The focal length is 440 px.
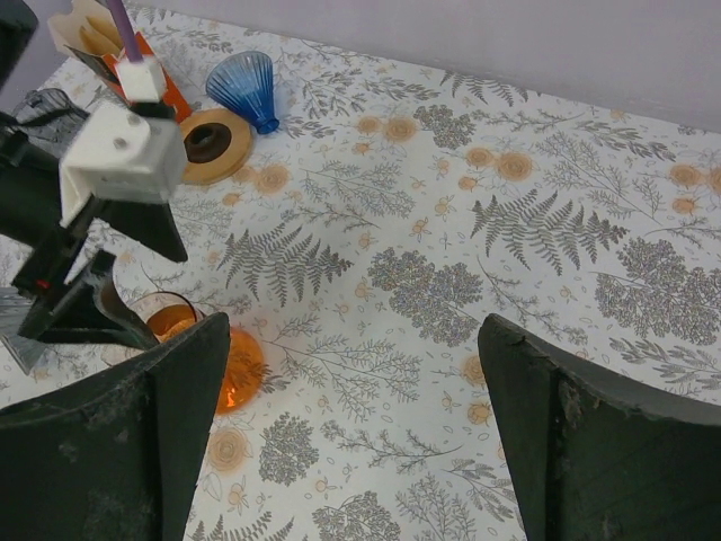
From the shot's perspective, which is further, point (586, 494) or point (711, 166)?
point (711, 166)

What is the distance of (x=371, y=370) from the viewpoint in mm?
429

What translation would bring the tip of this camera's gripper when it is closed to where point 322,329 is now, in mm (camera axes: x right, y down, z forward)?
(-35, 42, 306)

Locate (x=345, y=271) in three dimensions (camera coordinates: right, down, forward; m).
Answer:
(-0.014, -0.001, 0.480)

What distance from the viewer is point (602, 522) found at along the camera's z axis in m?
0.079

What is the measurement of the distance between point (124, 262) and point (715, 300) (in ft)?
2.070

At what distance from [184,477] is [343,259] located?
382mm

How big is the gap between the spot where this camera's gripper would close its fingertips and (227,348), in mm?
44

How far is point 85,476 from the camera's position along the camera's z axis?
7.1 centimetres

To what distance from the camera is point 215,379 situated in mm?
135

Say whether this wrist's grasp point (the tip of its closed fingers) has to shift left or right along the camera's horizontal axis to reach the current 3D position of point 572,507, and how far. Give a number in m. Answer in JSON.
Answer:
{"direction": "right", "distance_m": 0.045}

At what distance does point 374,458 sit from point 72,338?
0.261 metres

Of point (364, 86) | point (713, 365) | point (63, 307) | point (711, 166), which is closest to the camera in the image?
point (63, 307)

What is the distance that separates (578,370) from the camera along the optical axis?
0.308 ft

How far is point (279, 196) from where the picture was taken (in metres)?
0.537

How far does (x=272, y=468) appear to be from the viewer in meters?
0.405

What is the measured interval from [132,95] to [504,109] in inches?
17.37

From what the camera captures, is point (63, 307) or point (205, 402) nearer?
point (205, 402)

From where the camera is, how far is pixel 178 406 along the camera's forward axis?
0.107m

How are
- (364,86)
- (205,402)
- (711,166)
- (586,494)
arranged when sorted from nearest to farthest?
(586,494) < (205,402) < (711,166) < (364,86)

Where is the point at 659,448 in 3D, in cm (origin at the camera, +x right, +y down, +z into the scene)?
(4.3, 2.5, 6.2)

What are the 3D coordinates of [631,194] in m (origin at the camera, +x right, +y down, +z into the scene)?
(0.290, -0.083, 0.465)

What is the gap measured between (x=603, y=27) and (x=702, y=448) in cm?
53.3

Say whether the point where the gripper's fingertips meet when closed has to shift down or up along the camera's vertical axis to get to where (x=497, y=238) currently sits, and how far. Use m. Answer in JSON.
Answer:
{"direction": "up", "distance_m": 0.053}

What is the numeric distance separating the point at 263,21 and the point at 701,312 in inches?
26.82

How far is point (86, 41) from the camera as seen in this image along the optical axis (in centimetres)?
55.6
